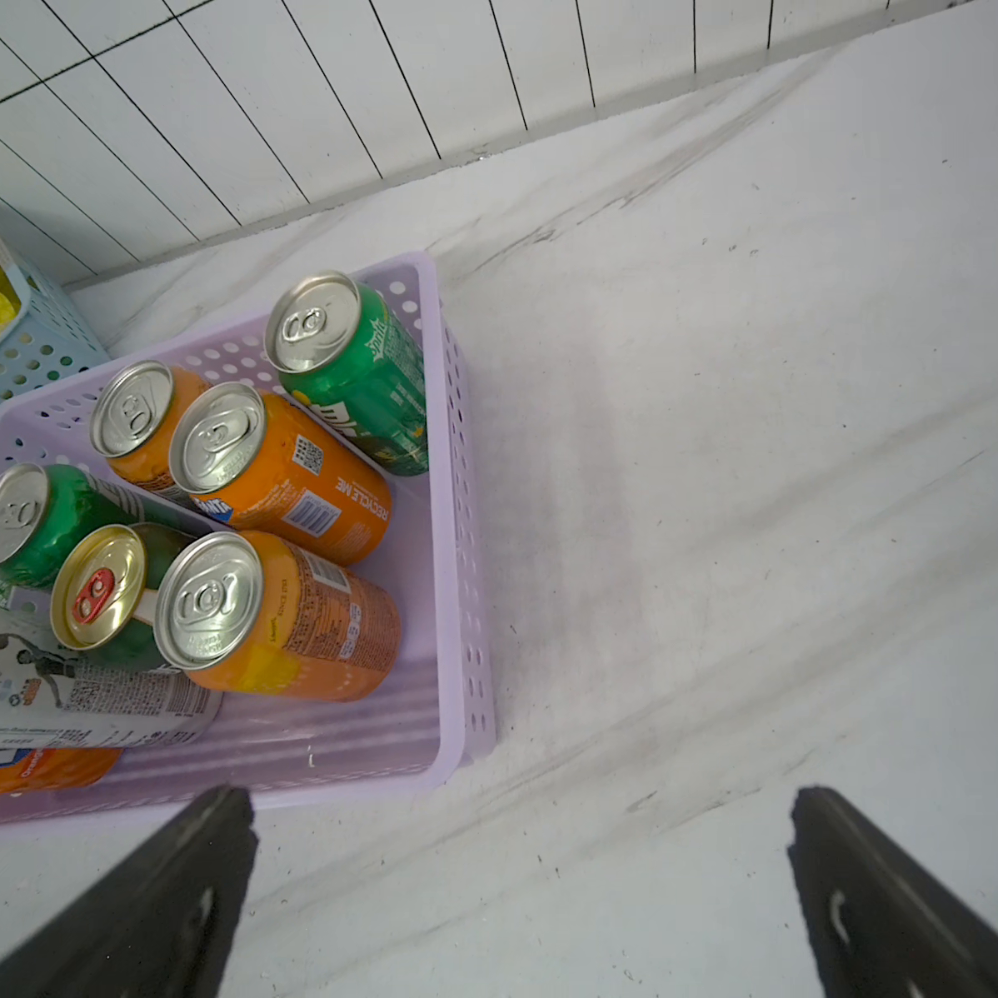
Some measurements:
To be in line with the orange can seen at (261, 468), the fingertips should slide 12.2 centimeters to the left.
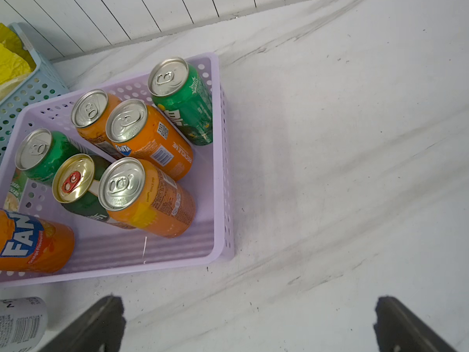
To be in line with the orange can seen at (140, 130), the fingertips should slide 12.4 centimeters to the left.
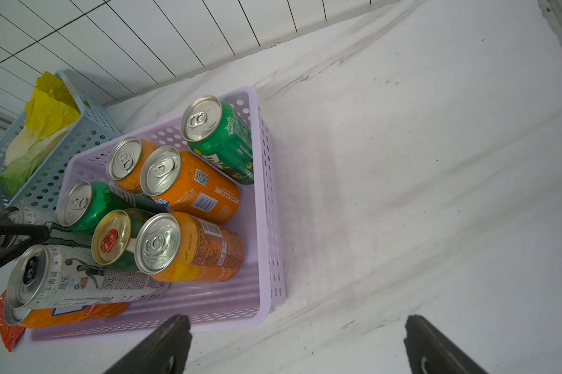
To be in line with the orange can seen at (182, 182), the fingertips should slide 12.2 centimeters to the left.
